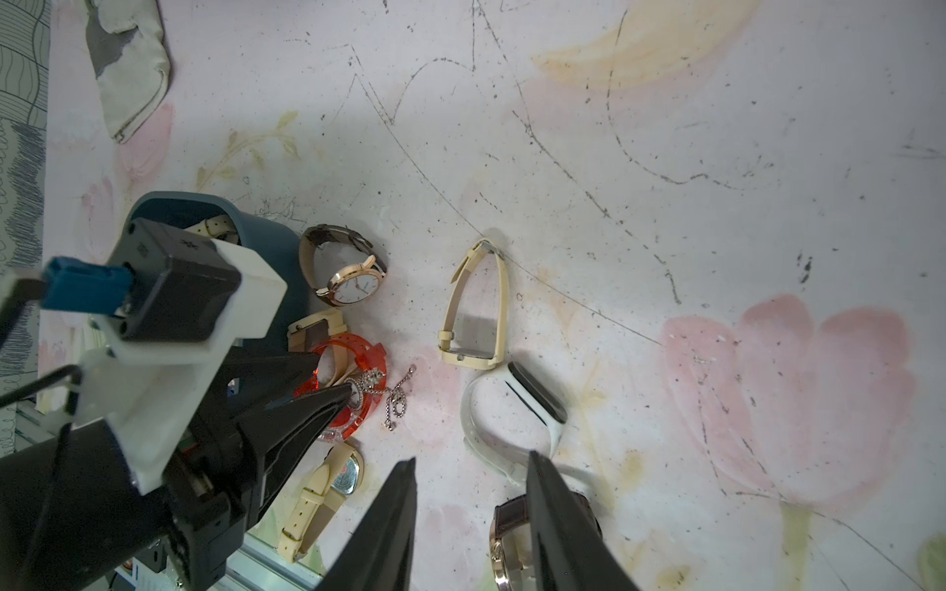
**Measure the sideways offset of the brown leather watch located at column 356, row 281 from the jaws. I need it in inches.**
Just about 3.3 inches to the left.

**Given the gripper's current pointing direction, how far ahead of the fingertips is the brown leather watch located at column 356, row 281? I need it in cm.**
15.4 centimeters in the pointing direction.

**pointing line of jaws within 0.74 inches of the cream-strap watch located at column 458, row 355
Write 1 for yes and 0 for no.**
0

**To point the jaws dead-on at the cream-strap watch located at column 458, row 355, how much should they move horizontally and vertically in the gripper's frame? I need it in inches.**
It's 0.3 inches to the left and 1.4 inches down in the gripper's frame.

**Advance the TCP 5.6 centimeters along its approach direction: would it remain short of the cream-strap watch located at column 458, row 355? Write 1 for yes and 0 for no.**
1

